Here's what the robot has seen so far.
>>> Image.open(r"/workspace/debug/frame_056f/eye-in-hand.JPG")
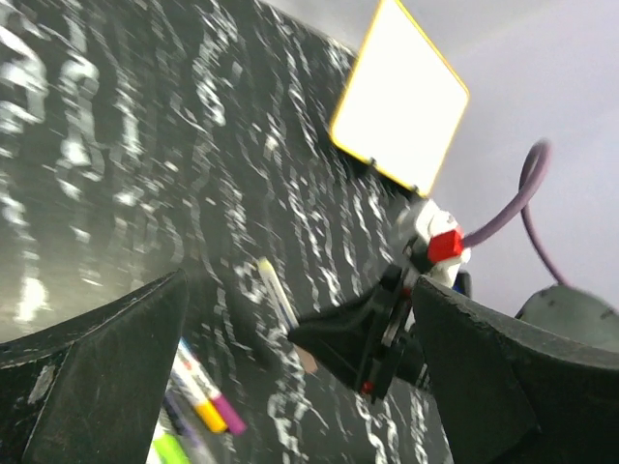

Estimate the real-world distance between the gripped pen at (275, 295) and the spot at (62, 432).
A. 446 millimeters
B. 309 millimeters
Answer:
B. 309 millimeters
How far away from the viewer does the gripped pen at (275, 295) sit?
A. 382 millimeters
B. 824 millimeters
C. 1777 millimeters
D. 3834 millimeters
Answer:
A. 382 millimeters
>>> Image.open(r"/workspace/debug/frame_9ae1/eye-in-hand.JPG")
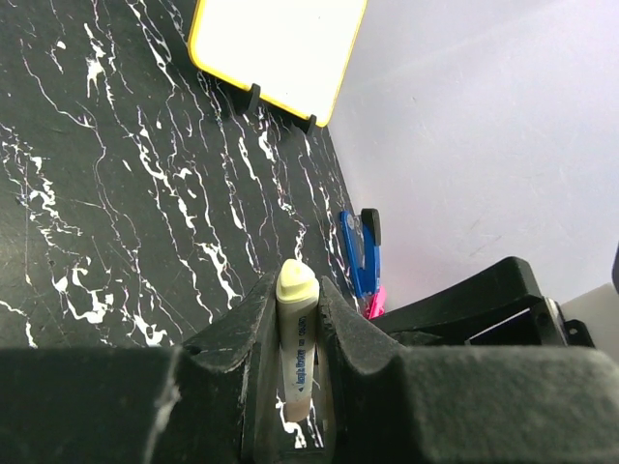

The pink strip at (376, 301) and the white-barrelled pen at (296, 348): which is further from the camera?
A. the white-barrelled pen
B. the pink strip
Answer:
B. the pink strip
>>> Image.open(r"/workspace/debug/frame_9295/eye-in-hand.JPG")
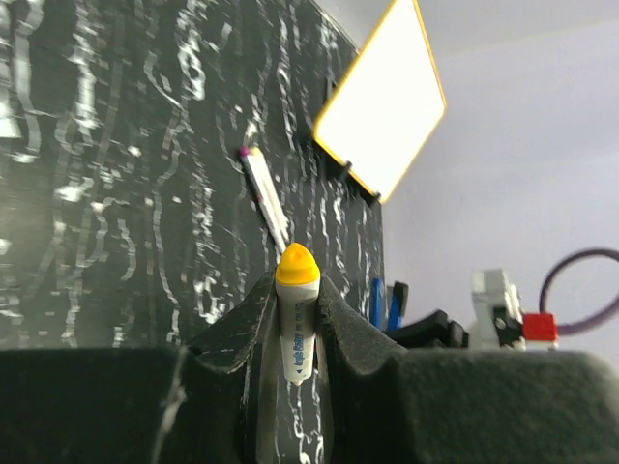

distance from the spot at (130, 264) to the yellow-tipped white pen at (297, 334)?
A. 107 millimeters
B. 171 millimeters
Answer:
B. 171 millimeters
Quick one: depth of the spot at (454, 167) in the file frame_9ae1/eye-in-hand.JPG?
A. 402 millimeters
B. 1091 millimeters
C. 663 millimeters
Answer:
C. 663 millimeters
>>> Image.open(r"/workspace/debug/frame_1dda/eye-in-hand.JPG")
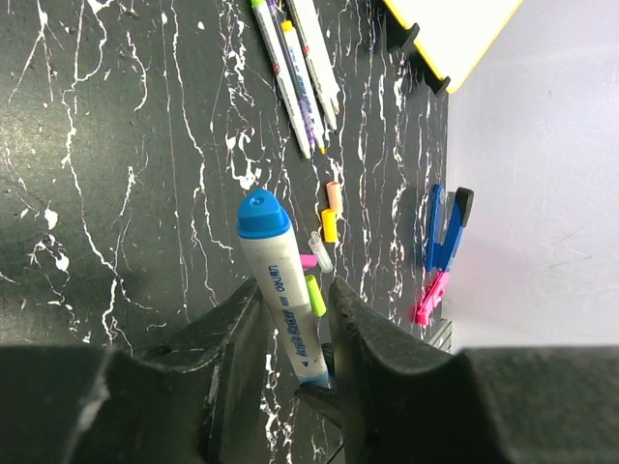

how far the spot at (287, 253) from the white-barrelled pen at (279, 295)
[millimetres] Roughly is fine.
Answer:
21 millimeters
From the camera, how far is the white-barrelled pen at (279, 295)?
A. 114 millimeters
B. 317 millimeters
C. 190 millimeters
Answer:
A. 114 millimeters
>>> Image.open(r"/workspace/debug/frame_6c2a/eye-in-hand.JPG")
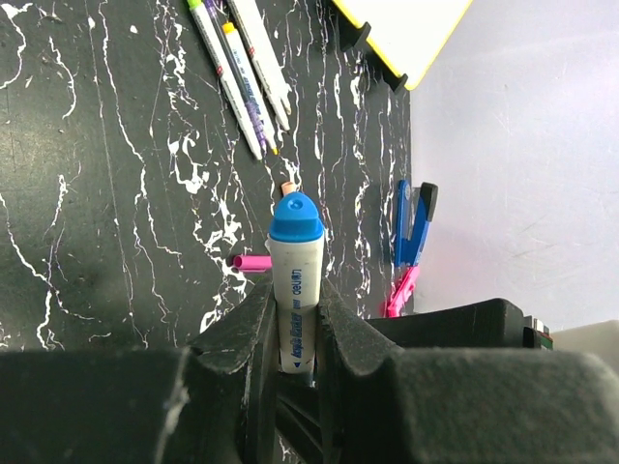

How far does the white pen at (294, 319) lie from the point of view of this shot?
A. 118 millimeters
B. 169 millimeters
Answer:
A. 118 millimeters
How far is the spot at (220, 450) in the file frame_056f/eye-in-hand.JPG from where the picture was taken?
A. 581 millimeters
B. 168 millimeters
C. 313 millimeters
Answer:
C. 313 millimeters
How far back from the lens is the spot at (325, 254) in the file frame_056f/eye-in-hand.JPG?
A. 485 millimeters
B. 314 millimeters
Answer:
A. 485 millimeters
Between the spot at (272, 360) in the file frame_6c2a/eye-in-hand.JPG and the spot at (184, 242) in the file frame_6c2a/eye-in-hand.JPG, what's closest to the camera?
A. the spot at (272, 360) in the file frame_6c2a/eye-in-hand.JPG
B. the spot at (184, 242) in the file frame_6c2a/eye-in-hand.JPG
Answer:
A. the spot at (272, 360) in the file frame_6c2a/eye-in-hand.JPG
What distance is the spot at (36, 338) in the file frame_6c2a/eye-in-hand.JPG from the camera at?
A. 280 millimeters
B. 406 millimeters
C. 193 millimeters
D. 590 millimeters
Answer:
C. 193 millimeters
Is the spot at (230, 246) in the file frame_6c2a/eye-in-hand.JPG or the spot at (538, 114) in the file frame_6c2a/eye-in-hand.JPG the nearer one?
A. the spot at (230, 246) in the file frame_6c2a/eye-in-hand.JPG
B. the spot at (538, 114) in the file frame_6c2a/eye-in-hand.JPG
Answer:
A. the spot at (230, 246) in the file frame_6c2a/eye-in-hand.JPG
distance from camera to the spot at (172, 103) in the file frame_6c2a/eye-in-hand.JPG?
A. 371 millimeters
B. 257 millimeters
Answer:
B. 257 millimeters
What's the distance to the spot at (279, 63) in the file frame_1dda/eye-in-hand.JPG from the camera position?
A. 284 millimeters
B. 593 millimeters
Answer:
A. 284 millimeters
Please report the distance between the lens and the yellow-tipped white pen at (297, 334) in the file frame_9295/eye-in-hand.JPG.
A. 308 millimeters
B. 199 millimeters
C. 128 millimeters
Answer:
C. 128 millimeters
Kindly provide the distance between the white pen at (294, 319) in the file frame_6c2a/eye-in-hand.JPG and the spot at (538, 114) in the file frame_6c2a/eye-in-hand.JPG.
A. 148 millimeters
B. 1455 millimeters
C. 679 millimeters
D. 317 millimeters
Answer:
C. 679 millimeters
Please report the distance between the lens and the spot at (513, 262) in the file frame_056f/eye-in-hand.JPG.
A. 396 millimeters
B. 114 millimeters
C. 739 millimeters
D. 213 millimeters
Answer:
C. 739 millimeters
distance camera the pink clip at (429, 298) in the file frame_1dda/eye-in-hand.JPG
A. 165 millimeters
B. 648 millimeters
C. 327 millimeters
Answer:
B. 648 millimeters
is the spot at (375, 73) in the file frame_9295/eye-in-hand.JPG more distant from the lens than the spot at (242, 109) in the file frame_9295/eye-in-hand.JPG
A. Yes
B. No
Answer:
A. Yes
